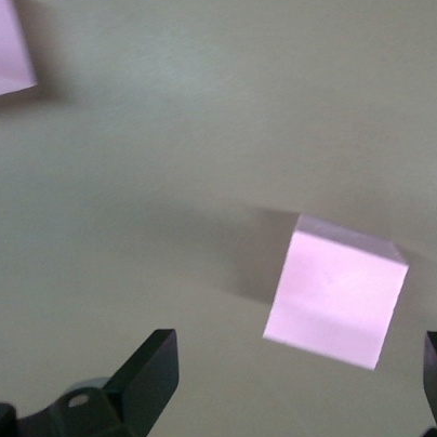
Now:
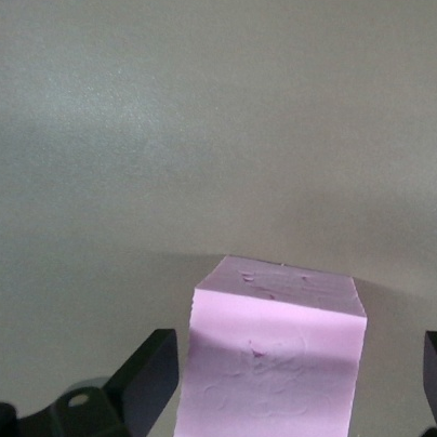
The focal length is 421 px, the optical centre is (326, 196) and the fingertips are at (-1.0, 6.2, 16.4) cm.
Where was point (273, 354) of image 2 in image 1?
[340, 282]
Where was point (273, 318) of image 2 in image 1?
[342, 257]
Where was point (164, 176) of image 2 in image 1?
[262, 149]
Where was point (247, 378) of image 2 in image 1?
[320, 296]
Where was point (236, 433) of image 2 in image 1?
[308, 331]
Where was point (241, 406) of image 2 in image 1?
[314, 314]
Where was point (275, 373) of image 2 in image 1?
[339, 296]
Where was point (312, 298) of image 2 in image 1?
[368, 248]
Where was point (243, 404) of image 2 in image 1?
[315, 313]
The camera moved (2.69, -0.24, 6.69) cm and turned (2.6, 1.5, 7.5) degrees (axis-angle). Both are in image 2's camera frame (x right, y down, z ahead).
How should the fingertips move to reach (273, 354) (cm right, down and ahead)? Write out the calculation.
Same point in image 1: (340, 282)
Lens distortion: small
Without the rotation = (340, 282) rotated by (-2.6, -1.5, -7.5) degrees = (342, 300)
Disparity in x = 342 - 273 = 69 px
Pixels from centre = 342 - 326 = 16 px
Depth = (focal length × move right - pixels from centre × move ahead) / disparity = (421 × 2.69 - 16 × 6.69) / 69 = (1132.49 - 107.04) / 69 = 1025.45 / 69 = 14.9 cm
Right of the camera = (x - centre x) × depth / focal length = (273 - 326) × 14.9 / 421 = -1.9 cm
Down from the camera = (y - centre y) × depth / focal length = (354 - 196) × 14.9 / 421 = 5.6 cm
From the fingertips = (right, down, depth) - fingertips = (-1.9, 5.6, 14.9) - (-1.0, 6.2, 16.4) = (-0.9, -0.6, -1.5) cm
Between the fingers? yes
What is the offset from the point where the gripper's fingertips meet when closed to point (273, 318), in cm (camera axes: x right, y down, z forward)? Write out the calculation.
Same point in image 1: (342, 257)
Lens distortion: small
Without the rotation = (342, 257) rotated by (-2.6, -1.5, -7.5) degrees = (340, 275)
Disparity in x = 340 - 273 = 67 px
Pixels from centre = 340 - 326 = 14 px
Depth = (focal length × move right - pixels from centre × move ahead) / disparity = (421 × 2.69 - 14 × 6.69) / 67 = (1132.49 - 93.66) / 67 = 1038.83 / 67 = 15.5 cm
Right of the camera = (x - centre x) × depth / focal length = (273 - 326) × 15.5 / 421 = -2.0 cm
Down from the camera = (y - centre y) × depth / focal length = (318 - 196) × 15.5 / 421 = 4.5 cm
From the fingertips = (right, down, depth) - fingertips = (-2.0, 4.5, 15.5) - (-1.0, 6.2, 16.4) = (-1.0, -1.7, -0.9) cm
Between the fingers? maybe
